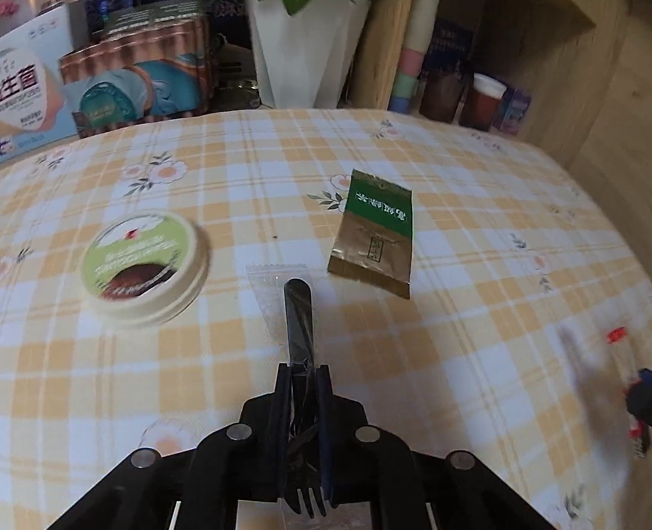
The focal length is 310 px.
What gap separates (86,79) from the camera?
258 mm

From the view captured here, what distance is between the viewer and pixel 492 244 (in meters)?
0.249

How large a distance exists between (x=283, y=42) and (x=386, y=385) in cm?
39.8

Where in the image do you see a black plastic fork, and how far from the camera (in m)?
[299,321], 0.140 m

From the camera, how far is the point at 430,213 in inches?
10.18

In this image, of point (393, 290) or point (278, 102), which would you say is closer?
point (393, 290)

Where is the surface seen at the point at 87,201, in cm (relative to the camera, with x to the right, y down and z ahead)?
(-20.9, -6.2, 21.3)

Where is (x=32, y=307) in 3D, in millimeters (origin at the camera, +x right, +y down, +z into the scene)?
(-199, 24, 140)

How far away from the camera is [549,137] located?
1.672 feet

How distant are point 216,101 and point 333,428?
1.596ft

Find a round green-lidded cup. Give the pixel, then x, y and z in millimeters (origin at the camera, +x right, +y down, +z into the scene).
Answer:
(145,264), at (-103, -2, 157)

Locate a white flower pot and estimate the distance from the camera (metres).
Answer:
[303,46], 0.331 metres

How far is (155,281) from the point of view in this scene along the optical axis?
15.2cm

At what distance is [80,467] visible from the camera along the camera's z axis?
9.2cm

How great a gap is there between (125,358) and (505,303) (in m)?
0.253

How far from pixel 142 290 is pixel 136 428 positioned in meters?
0.073

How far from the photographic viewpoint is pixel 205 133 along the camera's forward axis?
302mm

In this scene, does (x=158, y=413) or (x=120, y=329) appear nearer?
(x=158, y=413)

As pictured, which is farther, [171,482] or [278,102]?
[278,102]

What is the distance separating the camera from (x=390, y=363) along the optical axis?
162mm
